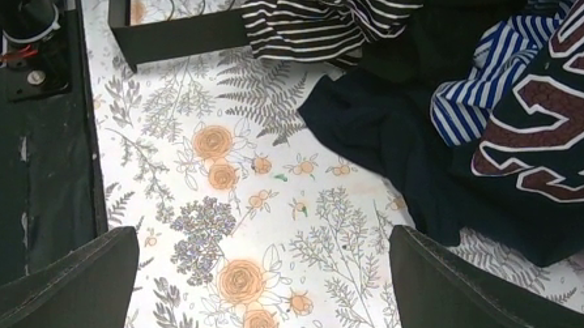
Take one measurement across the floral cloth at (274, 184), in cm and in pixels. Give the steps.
Real size: about 25.0 cm
Edges: (108, 204), (367, 173)
Size in the image = sqrt((367 - 108)^2 + (204 - 173)^2) = 261 px
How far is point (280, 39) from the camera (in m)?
0.485
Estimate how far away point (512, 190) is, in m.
0.402
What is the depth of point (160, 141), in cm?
52.1
